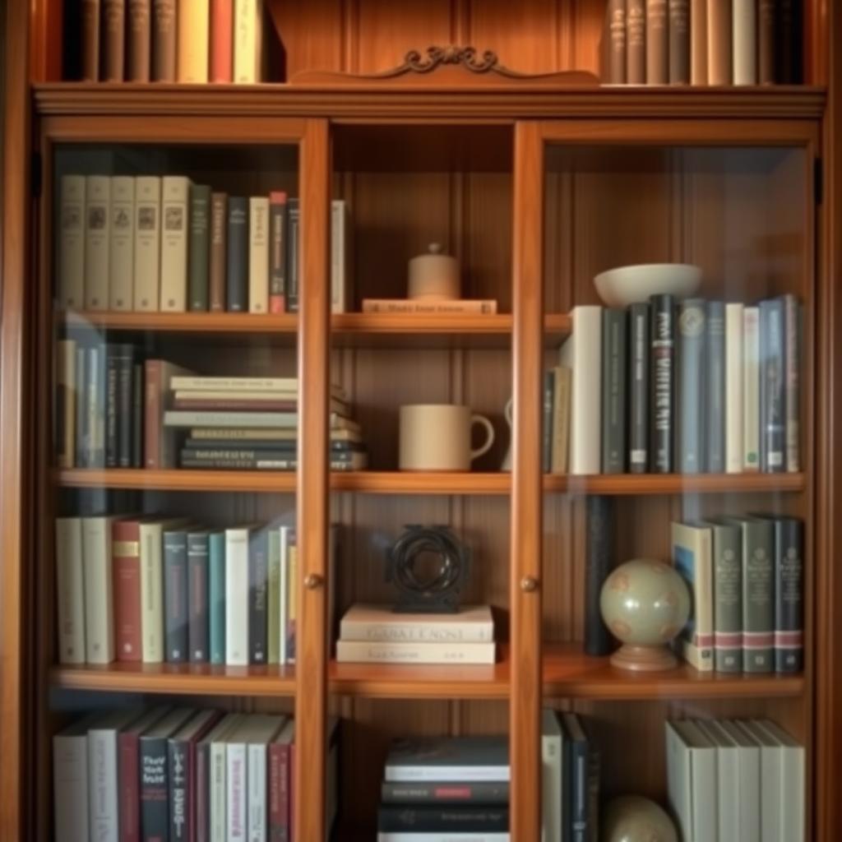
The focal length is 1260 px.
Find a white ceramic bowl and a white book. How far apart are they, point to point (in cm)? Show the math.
White ceramic bowl: pixel (646, 283), depth ≈ 191.1 cm
White book: pixel (585, 390), depth ≈ 188.5 cm
Offset across the image ≈ 19.0 cm
Depth offset = 191.1 - 188.5 = 2.6 cm
Distance = √(offset across the image² + depth offset²) = √(19.0² + 2.6²) = 19.2 cm
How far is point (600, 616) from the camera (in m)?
1.94
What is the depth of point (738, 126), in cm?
185.3
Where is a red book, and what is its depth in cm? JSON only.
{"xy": [127, 589], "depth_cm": 192.0}
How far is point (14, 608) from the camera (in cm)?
183.6
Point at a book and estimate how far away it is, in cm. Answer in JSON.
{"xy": [663, 381], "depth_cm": 188.8}
